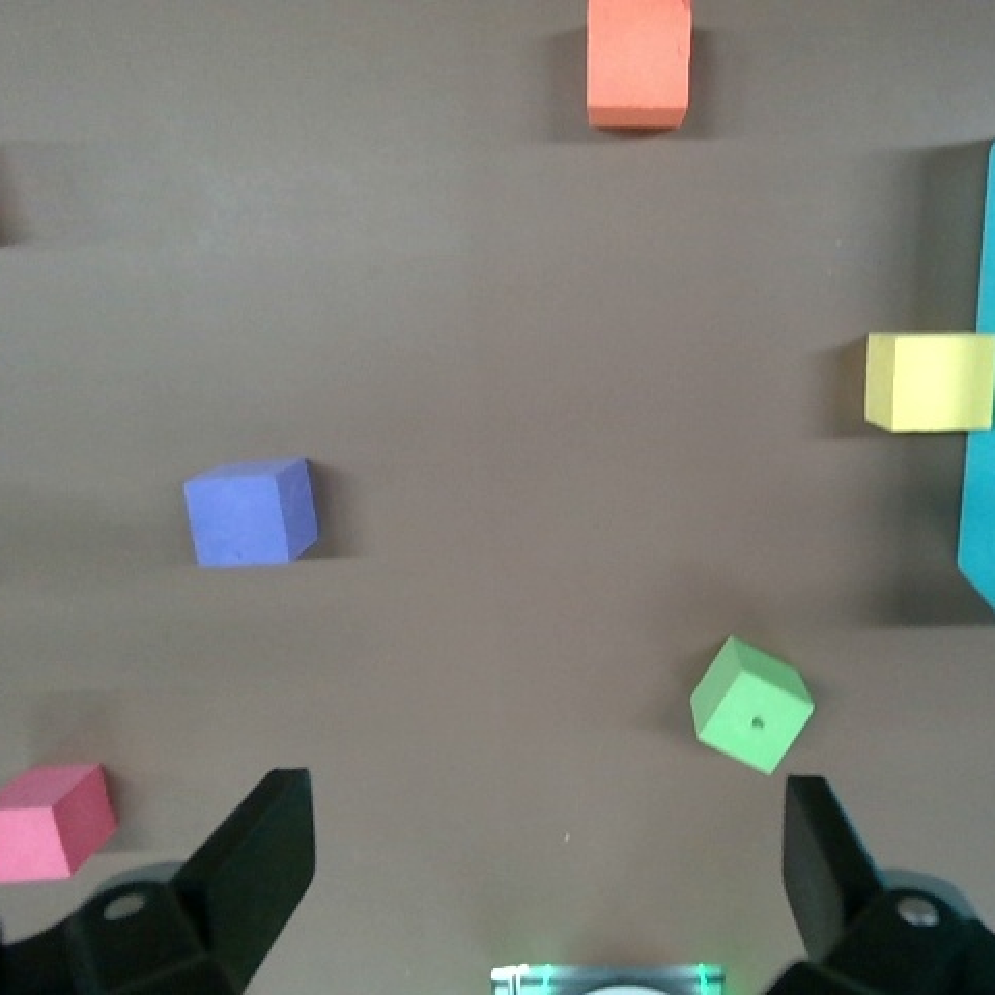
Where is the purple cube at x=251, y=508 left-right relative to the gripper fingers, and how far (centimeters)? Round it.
left 22

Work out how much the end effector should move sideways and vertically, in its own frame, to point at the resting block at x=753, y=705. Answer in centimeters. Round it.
right 11 / down 13

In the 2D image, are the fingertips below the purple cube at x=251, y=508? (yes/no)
yes

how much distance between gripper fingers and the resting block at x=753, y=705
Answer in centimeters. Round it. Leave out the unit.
41

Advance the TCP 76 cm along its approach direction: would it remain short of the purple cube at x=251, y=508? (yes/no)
no

